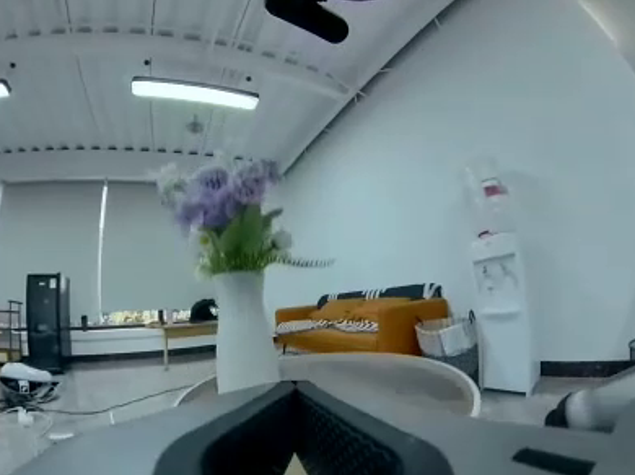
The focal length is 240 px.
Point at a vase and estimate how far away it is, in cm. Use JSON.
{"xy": [246, 331], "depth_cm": 30.3}
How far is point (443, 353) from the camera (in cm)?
107.8
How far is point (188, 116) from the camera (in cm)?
252.2
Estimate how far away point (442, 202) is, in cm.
164.0
